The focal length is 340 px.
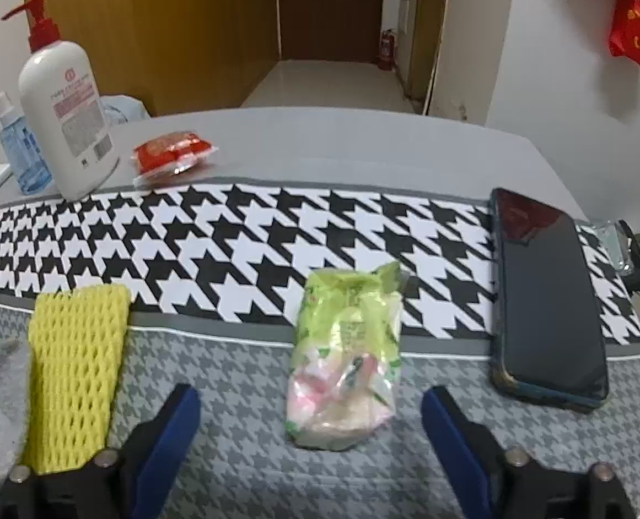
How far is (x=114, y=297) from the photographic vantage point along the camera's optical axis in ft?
0.509

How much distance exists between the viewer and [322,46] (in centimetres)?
308.8

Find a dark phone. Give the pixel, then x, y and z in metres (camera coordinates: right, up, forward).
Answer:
(547, 304), at (0.130, -0.022, 0.160)

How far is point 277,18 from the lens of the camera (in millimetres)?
2872

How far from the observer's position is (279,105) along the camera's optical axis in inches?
88.87

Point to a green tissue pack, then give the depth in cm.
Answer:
(348, 354), 12.2 cm

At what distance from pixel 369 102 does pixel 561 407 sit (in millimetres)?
2533

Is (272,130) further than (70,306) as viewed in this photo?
Yes

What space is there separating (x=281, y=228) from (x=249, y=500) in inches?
6.17

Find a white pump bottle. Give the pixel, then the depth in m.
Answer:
[64, 106], 0.195 m

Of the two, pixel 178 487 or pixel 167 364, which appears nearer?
pixel 178 487

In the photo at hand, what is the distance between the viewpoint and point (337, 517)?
0.338 ft

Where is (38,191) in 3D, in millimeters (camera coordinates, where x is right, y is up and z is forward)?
(-310, 88, 273)

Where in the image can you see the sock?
(8, 401)

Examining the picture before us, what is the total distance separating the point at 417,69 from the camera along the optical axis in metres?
2.217

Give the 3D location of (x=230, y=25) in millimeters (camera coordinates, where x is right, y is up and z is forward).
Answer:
(-570, 1582, 1795)

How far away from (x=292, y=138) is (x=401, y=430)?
257mm

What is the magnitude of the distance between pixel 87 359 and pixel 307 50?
149.30 inches

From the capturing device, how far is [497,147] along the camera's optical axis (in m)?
0.311

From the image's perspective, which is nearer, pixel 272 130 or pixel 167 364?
pixel 167 364

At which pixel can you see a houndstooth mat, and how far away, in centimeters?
(254,244), 20.4 centimeters

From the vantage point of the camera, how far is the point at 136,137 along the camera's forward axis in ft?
1.065
